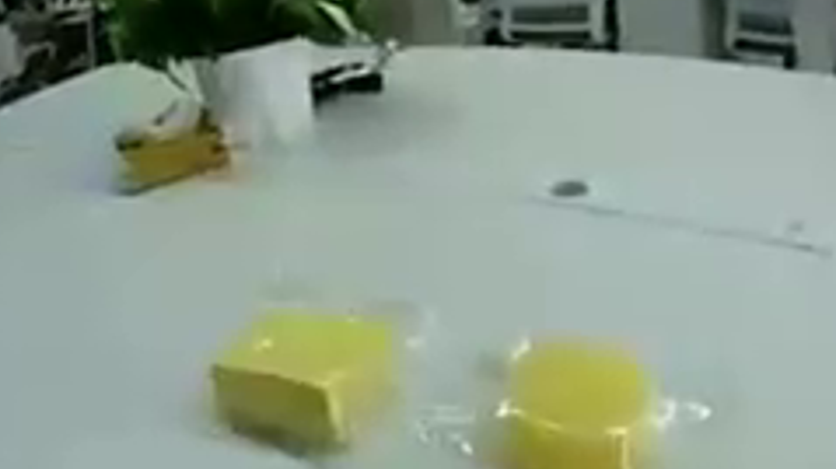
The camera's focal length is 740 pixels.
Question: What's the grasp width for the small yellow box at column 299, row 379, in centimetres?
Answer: 10.4

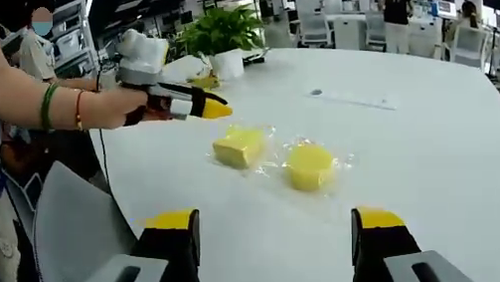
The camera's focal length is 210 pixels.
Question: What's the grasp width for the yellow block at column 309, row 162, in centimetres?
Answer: 7.5

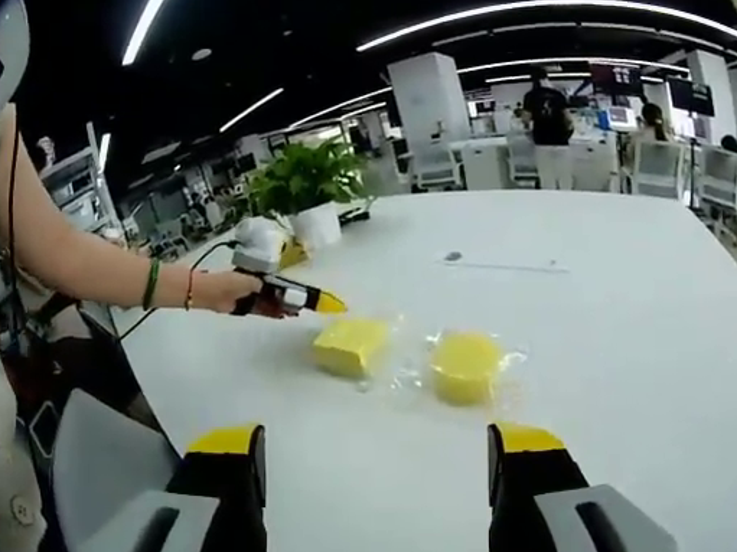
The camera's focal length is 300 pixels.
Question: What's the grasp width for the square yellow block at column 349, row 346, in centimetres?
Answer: 9.5

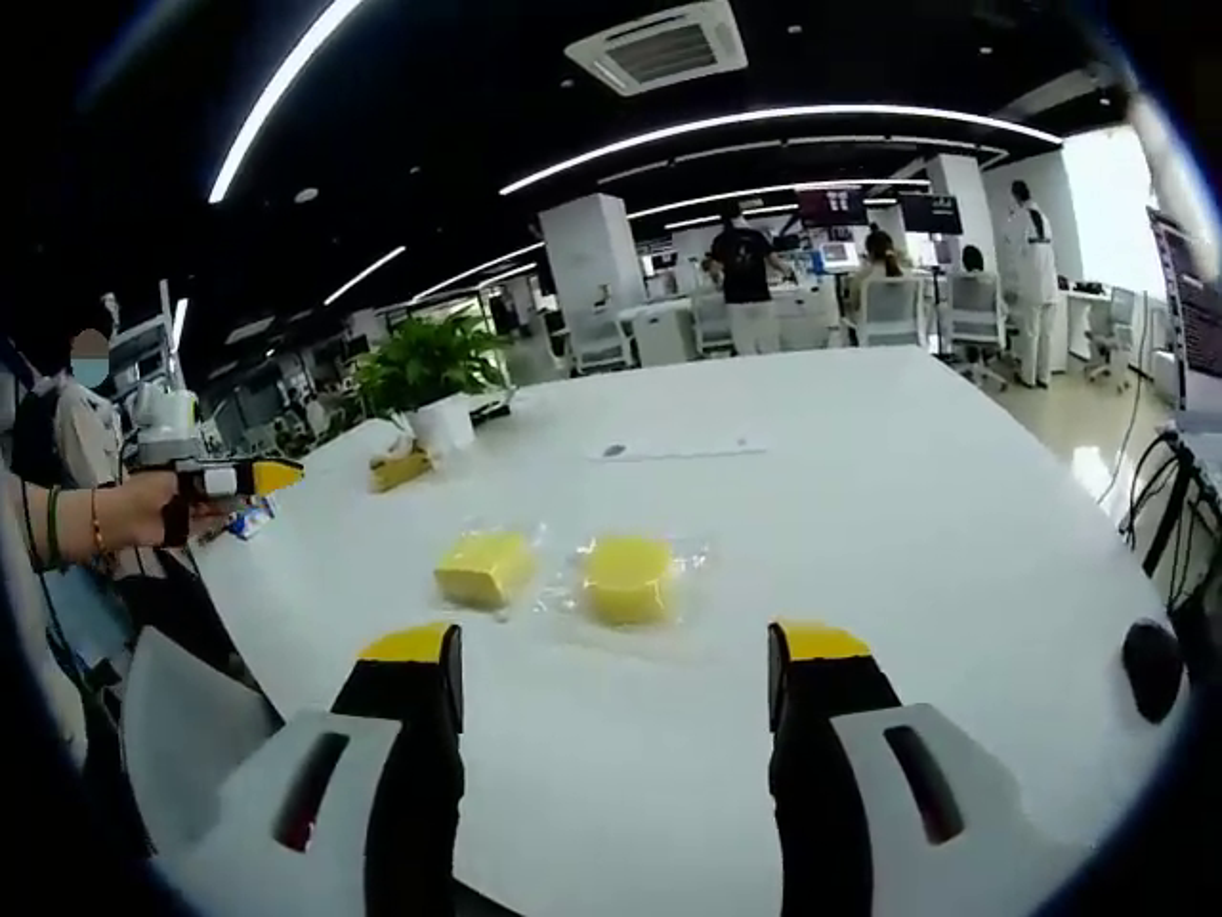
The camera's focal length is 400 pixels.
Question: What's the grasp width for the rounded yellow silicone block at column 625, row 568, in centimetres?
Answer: 6.9

